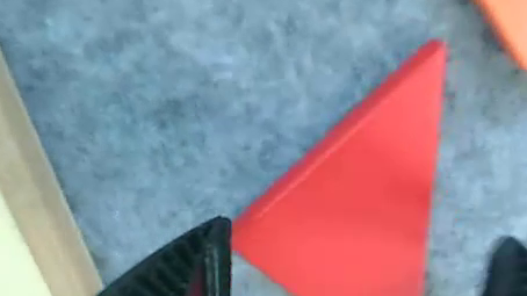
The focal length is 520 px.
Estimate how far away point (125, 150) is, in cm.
12.7
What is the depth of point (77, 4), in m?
0.112
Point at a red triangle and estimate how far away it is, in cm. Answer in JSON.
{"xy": [337, 232], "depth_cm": 12.7}
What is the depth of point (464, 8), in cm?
11.1
